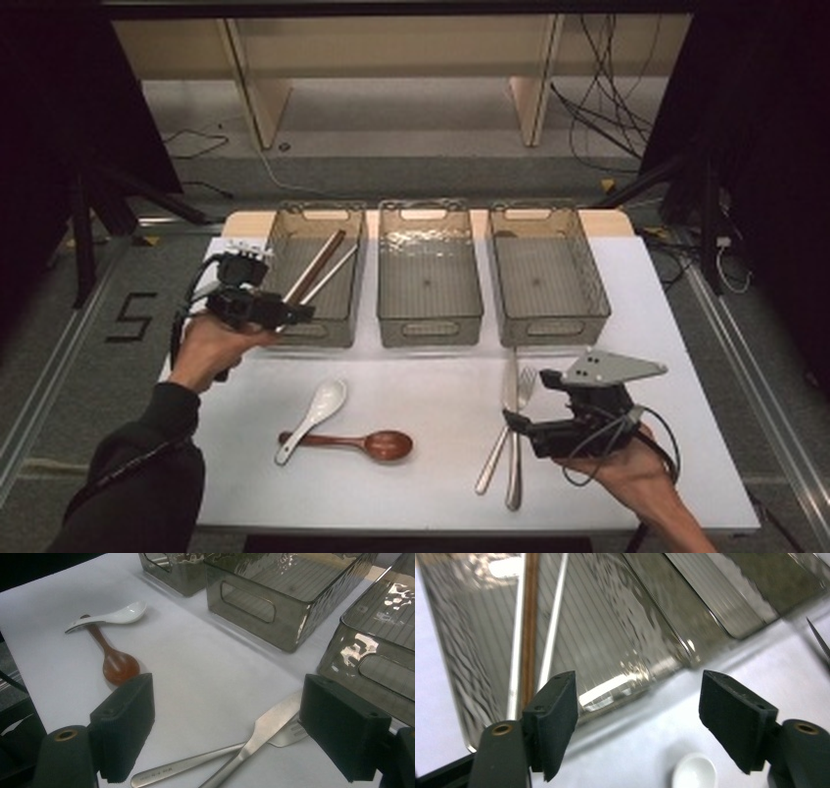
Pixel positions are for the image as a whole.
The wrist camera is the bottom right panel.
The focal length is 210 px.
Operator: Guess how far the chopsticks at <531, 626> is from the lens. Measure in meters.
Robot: 0.227 m.
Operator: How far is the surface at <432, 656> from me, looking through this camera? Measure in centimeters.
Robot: 20.2 cm.
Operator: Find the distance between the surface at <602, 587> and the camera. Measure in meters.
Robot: 0.263 m.
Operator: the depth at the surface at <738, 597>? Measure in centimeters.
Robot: 30.5 cm.
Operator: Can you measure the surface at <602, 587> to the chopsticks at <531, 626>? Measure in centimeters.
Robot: 9.9 cm.
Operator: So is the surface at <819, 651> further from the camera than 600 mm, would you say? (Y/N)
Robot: N.
